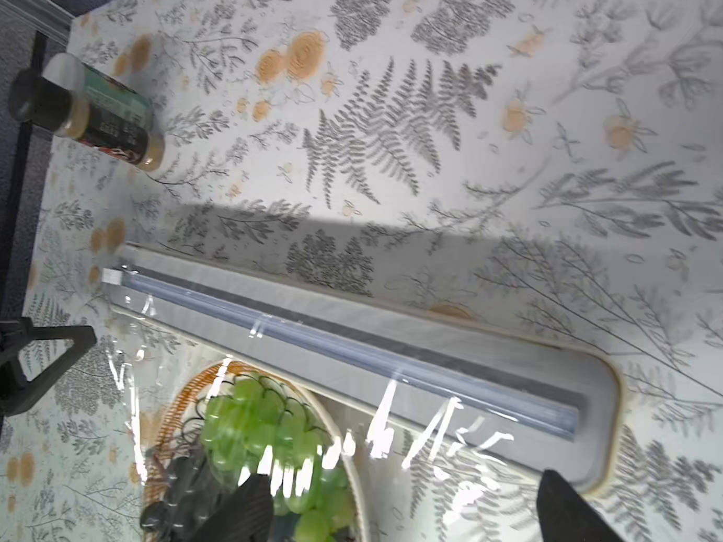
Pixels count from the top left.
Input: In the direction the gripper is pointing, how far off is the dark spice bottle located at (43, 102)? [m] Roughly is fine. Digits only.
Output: 0.26
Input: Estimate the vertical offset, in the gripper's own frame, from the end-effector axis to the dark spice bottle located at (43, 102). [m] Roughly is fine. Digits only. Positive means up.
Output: 0.09
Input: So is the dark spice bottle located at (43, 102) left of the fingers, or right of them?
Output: left
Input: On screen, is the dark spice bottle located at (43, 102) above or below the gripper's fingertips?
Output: above
